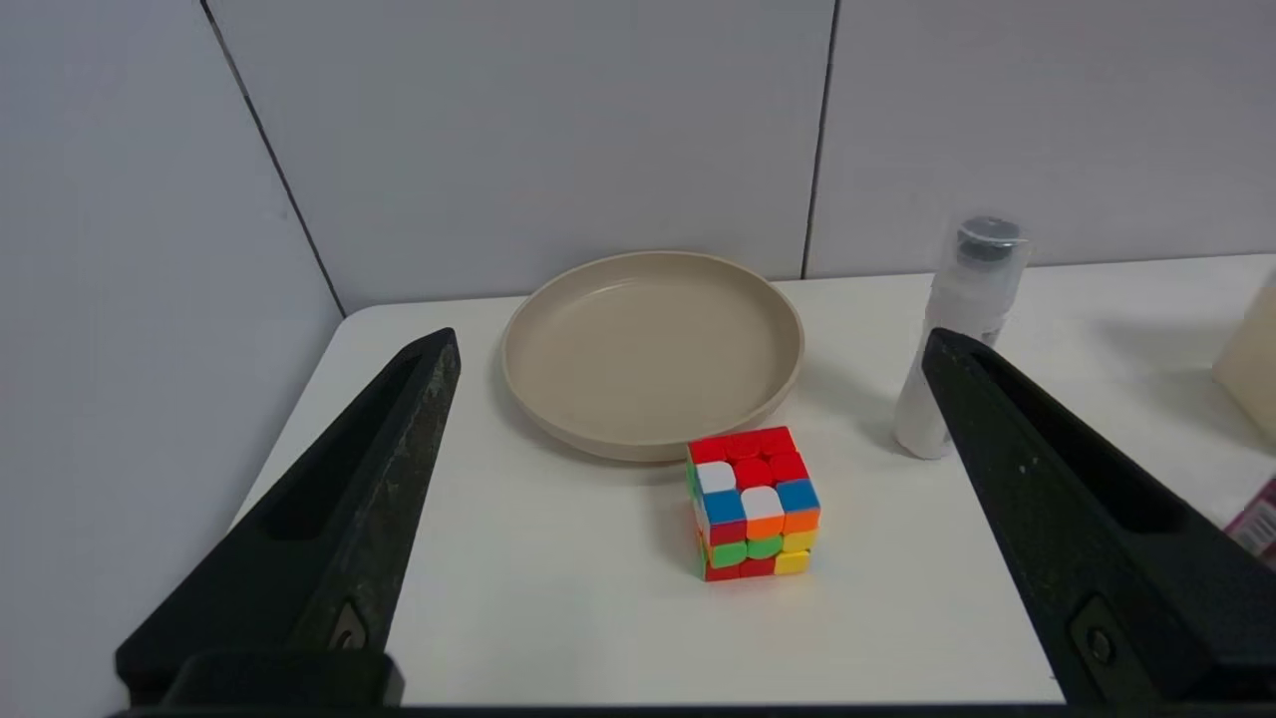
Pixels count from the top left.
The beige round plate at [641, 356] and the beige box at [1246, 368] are 390 mm apart.
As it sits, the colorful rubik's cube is 58 mm tall.
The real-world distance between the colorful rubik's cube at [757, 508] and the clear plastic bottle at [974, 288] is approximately 155 mm.
